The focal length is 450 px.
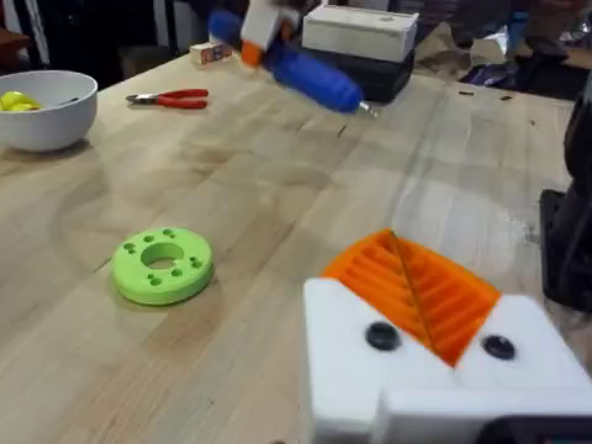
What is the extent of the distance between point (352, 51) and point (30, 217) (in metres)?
0.605

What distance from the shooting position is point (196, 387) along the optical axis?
1.045 feet

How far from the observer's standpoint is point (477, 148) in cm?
66.7

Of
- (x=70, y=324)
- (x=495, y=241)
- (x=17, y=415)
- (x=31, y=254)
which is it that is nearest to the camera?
(x=17, y=415)

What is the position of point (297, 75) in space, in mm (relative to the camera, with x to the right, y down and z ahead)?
(2, -164, 507)

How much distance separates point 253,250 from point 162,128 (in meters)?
0.317

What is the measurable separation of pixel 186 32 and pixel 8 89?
2.336 m

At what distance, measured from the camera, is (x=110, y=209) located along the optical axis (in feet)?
1.609

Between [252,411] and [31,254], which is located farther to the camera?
[31,254]

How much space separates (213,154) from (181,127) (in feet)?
0.336

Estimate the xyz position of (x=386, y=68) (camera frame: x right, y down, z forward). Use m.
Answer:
(0.155, -0.263, 0.777)

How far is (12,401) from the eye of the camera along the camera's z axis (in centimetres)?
30.0

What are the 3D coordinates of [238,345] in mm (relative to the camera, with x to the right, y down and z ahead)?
(-45, 98, 351)

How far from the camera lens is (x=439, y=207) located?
1.748ft

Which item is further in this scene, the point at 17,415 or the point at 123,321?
the point at 123,321

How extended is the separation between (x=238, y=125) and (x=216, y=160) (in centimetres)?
11.9

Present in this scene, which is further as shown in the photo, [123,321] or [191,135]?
[191,135]

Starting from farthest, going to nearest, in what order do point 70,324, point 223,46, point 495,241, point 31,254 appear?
1. point 223,46
2. point 495,241
3. point 31,254
4. point 70,324

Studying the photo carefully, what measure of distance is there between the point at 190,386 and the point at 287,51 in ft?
1.219

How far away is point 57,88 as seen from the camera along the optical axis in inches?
24.68

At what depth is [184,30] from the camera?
270.1 cm

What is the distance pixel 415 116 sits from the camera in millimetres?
756

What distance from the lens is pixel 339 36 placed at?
0.817 m
